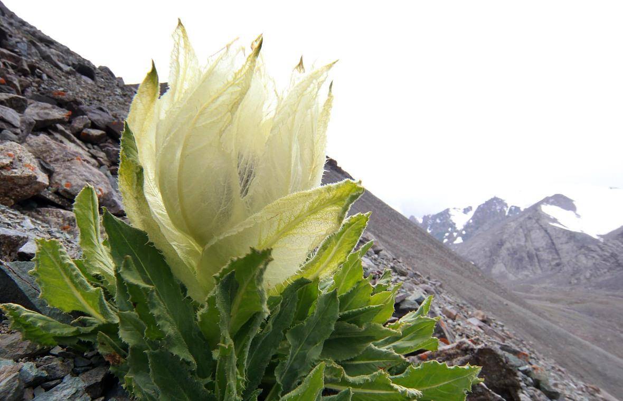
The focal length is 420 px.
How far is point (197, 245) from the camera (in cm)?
38.0
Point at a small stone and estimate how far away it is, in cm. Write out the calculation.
Pixel: (46, 114)
Opposite edges: (24, 112), (68, 116)
Apparent size = √((68 - 24)² + (116 - 112)²) = 44 px
Actual size ≈ 14.2 cm
Depth = focal length × actual size / apparent size = 420 × 14.2 / 44 = 135.5 cm
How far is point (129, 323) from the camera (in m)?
0.378
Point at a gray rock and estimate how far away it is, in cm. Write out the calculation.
Pixel: (73, 171)
Opposite edges: (27, 137), (121, 208)
Apparent size = √((121 - 27)² + (208 - 137)²) = 118 px
Actual size ≈ 29.6 cm
Depth = focal length × actual size / apparent size = 420 × 29.6 / 118 = 105.4 cm
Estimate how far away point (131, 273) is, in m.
0.355
